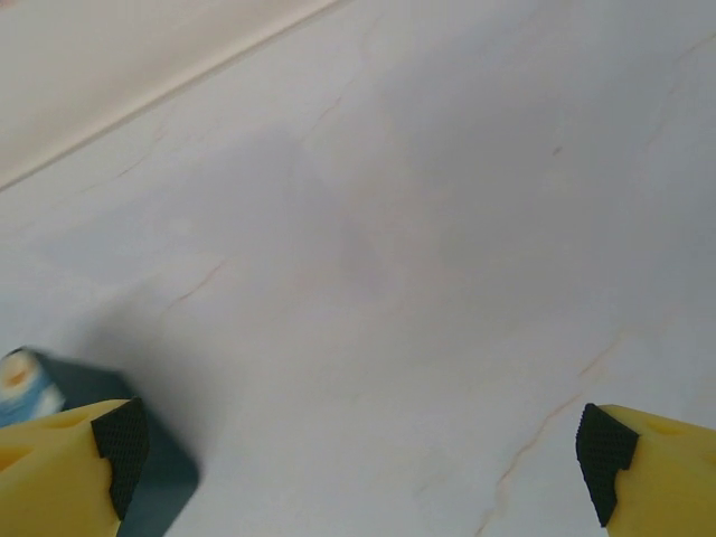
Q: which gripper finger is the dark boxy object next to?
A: the dark boxy object is next to the left gripper finger, partly hidden behind it.
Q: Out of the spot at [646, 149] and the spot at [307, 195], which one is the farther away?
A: That would be the spot at [307, 195].
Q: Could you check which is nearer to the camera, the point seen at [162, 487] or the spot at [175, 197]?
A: Should be the point seen at [162, 487].
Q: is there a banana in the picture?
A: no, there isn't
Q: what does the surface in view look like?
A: pale, marble-like with thin brownish veins
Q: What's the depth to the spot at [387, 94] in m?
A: 0.355 m from the camera.
